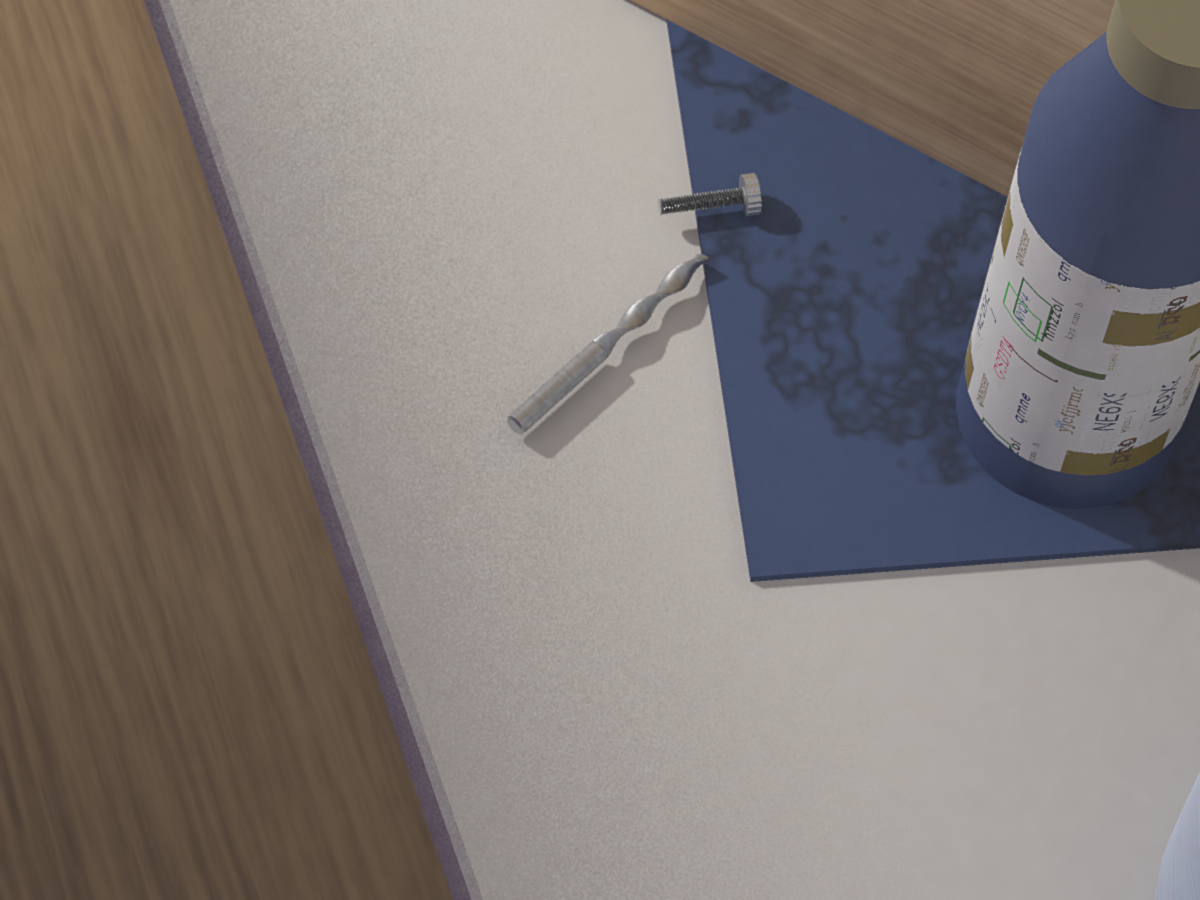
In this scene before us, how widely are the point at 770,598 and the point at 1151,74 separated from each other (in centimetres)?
16.1

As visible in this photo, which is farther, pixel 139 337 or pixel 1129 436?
pixel 139 337

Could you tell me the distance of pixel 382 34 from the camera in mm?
855

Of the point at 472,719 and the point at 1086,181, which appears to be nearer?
the point at 1086,181

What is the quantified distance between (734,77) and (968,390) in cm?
10.5

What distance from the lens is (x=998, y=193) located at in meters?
0.839

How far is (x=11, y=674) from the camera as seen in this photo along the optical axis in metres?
1.575

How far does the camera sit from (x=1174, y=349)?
74.5 centimetres

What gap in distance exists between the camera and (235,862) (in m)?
1.537

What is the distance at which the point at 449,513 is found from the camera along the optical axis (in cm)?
79.2

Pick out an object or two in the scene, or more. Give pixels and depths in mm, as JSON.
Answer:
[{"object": "bolt", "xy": [718, 198], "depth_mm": 827}]

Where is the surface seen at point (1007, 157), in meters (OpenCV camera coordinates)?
(0.092, -0.066, 0.827)

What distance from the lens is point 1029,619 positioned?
787 millimetres

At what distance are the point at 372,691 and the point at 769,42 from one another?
2.545 feet

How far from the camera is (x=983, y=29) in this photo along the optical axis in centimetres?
79.6

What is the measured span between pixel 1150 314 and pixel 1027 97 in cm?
9.3

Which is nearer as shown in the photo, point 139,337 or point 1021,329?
point 1021,329

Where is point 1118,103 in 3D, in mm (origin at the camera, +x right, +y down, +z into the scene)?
(98, -66, 694)
